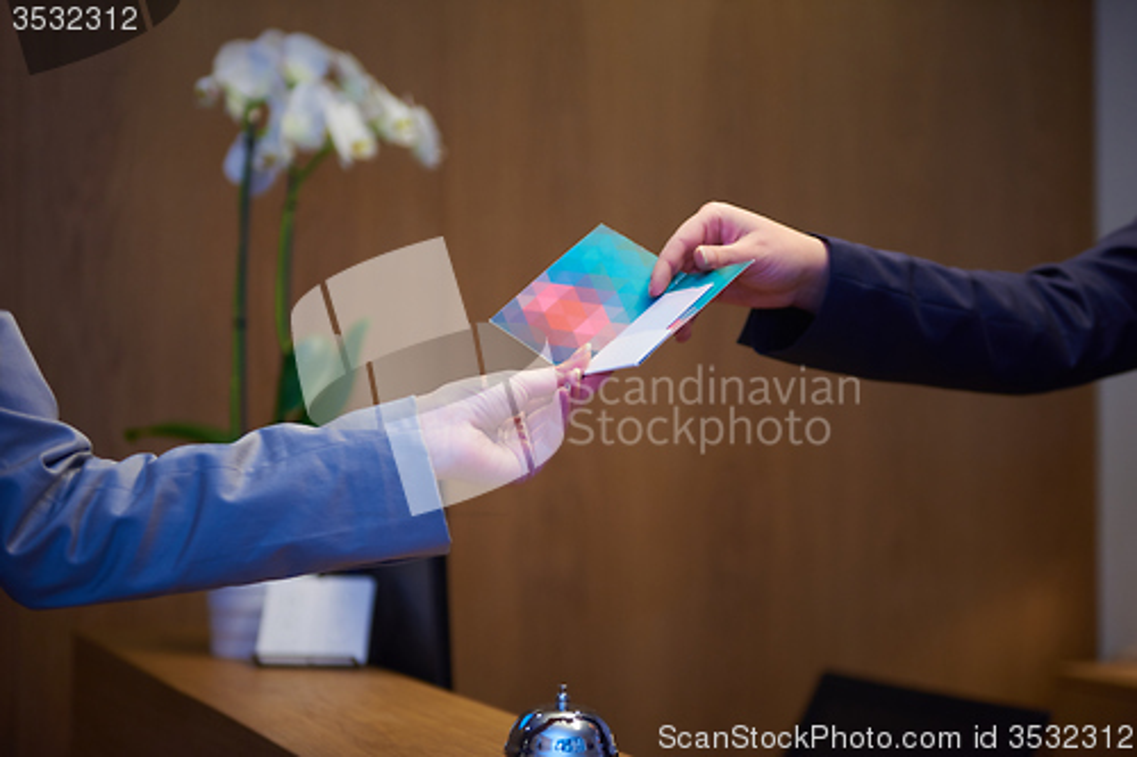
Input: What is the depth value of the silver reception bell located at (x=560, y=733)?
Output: About 1113 millimeters from the camera.
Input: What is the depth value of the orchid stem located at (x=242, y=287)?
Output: About 1889 millimeters from the camera.
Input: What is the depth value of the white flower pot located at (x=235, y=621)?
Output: About 1689 millimeters from the camera.
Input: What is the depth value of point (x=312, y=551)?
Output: About 1112 millimeters from the camera.
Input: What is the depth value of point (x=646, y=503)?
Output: About 2452 millimeters from the camera.
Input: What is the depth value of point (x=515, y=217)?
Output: About 2356 millimeters from the camera.
